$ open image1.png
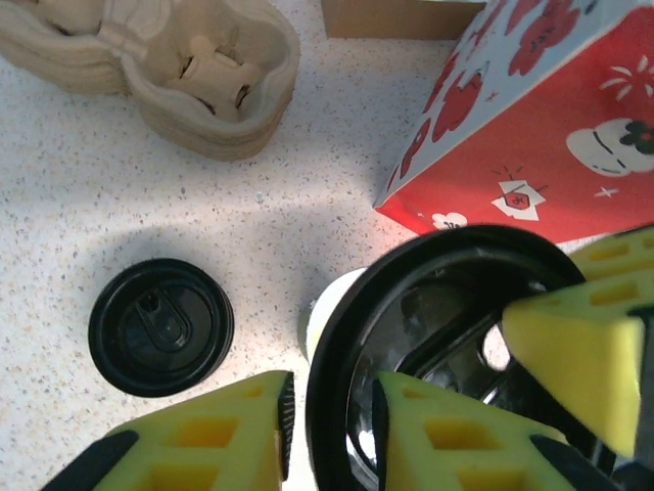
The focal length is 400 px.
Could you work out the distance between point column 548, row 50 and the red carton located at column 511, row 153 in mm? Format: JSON {"answer_mm": 57}
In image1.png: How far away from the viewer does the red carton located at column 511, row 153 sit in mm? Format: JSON {"answer_mm": 217}
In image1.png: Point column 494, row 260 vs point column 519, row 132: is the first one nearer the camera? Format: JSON {"answer": true}
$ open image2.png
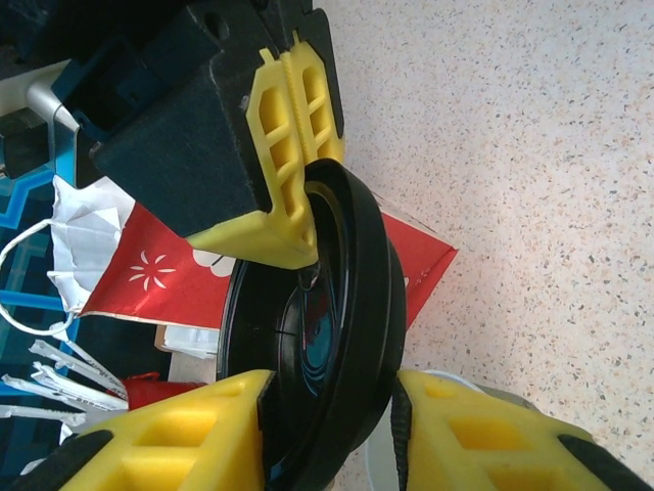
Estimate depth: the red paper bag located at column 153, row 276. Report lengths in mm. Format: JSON {"answer_mm": 207}
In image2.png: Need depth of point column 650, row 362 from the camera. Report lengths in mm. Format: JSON {"answer_mm": 234}
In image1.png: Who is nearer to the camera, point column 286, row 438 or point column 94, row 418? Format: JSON {"answer": "point column 286, row 438"}
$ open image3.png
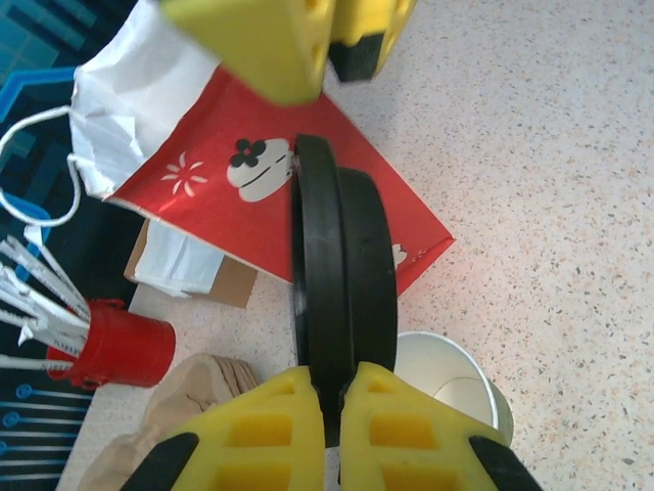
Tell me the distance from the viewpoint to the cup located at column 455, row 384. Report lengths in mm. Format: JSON {"answer_mm": 312}
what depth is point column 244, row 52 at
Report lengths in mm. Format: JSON {"answer_mm": 93}
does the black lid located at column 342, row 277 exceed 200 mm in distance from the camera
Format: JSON {"answer": false}
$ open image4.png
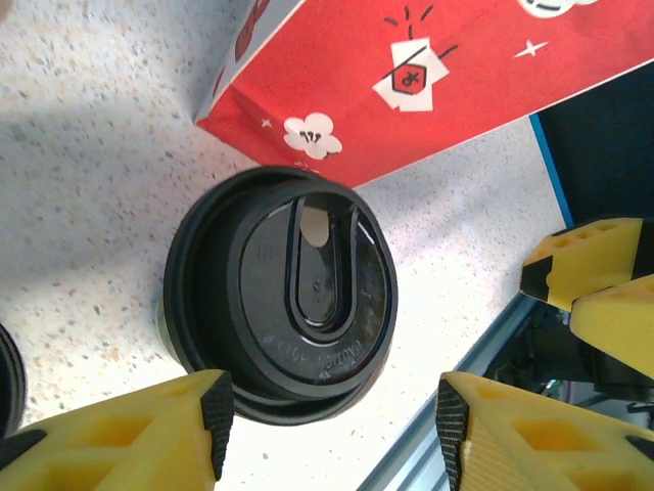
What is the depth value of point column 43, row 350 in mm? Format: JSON {"answer_mm": 183}
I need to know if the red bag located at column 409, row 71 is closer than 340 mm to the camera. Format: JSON {"answer": true}
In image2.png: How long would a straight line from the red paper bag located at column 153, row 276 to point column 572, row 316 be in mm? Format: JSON {"answer_mm": 267}
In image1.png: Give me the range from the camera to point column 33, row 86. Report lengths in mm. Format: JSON {"answer_mm": 318}
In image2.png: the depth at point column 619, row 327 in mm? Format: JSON {"answer_mm": 249}
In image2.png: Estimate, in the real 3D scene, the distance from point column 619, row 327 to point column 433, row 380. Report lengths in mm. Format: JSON {"answer_mm": 234}
